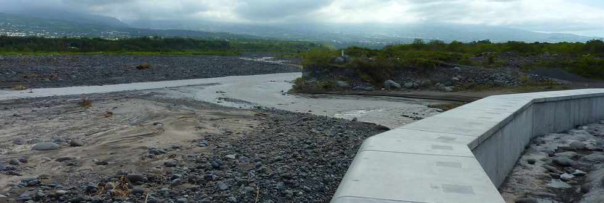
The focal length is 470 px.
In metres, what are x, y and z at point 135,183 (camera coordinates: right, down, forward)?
(-2.23, 1.09, 6.25)

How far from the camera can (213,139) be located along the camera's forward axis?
9.42 meters

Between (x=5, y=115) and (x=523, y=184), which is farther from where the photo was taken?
(x=5, y=115)

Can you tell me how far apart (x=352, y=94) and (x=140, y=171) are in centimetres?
1569

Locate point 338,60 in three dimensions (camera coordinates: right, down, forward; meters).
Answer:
(2.03, -2.32, 26.31)

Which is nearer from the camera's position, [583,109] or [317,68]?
[583,109]

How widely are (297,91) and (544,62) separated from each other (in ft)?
57.2

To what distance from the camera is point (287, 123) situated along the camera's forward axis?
12.0 metres

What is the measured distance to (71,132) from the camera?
991 cm

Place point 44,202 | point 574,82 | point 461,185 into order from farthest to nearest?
point 574,82 → point 44,202 → point 461,185

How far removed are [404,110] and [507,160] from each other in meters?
8.64

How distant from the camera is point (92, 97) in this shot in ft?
56.5

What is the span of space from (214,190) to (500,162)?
4.29m

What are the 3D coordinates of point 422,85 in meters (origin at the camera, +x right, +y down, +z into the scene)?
(6.02, -0.80, 23.38)

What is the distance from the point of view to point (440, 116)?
8.05 m

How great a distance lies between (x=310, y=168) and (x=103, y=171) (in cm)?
309

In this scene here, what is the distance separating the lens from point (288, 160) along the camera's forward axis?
25.4 ft

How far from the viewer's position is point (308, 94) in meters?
21.8

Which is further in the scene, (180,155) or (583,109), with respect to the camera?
(583,109)

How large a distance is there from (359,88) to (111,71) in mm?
16061

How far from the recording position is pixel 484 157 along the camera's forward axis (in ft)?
20.3

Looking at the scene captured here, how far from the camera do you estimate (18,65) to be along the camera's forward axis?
29.0 meters

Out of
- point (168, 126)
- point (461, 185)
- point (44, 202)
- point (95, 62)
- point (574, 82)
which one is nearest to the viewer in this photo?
point (461, 185)
